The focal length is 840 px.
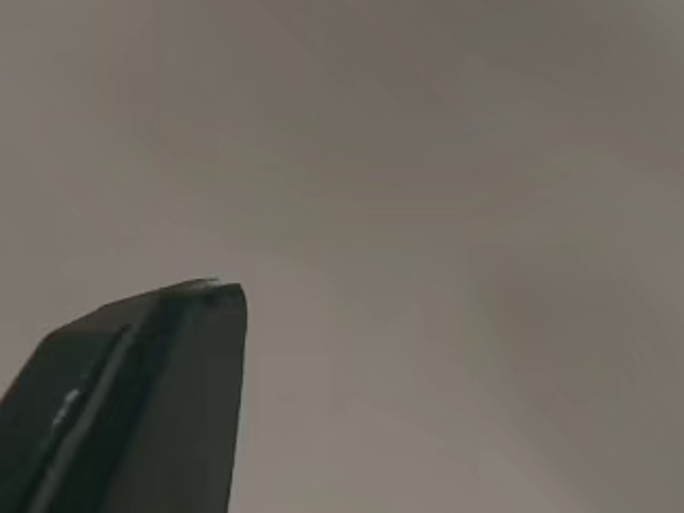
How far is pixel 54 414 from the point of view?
67 millimetres

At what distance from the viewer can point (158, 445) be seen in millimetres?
72

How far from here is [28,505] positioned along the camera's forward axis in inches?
2.36

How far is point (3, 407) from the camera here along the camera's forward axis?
69 millimetres

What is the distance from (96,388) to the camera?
0.069m

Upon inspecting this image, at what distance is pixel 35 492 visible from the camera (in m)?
0.060

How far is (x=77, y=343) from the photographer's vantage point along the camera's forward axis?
0.075 meters
